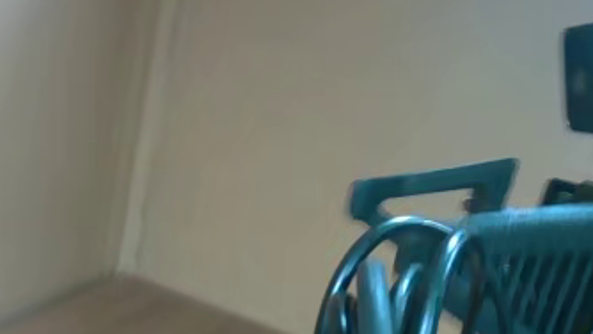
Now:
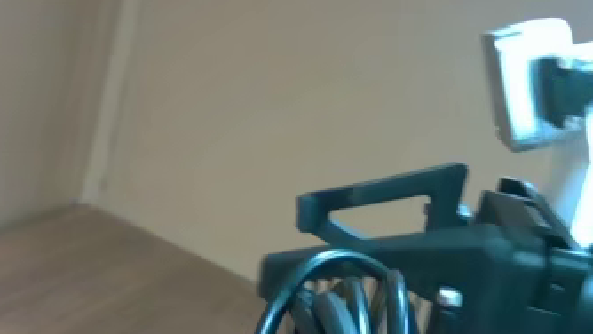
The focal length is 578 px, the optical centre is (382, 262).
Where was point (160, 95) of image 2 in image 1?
[187, 165]
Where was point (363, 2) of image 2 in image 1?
[372, 63]
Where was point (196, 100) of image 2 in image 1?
[221, 167]
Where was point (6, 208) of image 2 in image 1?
[50, 285]
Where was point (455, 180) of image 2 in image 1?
moved
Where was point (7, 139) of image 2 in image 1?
[50, 220]
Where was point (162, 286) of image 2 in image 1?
out of view
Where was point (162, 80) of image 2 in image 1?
[188, 151]
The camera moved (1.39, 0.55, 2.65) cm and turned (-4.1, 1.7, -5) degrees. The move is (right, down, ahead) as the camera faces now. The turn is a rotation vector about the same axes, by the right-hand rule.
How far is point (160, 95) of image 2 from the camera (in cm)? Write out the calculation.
Same point in image 1: (187, 165)
Lens distortion: small
With the camera's turn undone = (187, 165) rotated by (4.1, -1.7, 5) degrees = (176, 103)
Disparity in x = 176 − 160 = 16 px
Pixels from centre = 176 − 382 = -206 px
Depth = (focal length × move right − pixels from centre × move ahead) ÷ disparity = (578 × 1.39 − (-206) × 2.65) ÷ 16 = (803.42 − (-545.9)) ÷ 16 = 1349.32 ÷ 16 = 84.3 cm
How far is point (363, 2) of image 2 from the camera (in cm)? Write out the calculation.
Same point in image 1: (372, 63)
Lens distortion: small
With the camera's turn undone = (372, 63) rotated by (4.1, -1.7, 5) degrees = (374, 15)
Disparity in y = 15 − 2 = 13 px
Pixels from centre = 15 − 262 = -247 px
Depth = (focal length × move down − pixels from centre × move ahead) ÷ disparity = (578 × 0.55 − (-247) × 2.65) ÷ 13 = (317.9 − (-654.55)) ÷ 13 = 972.45 ÷ 13 = 74.8 cm
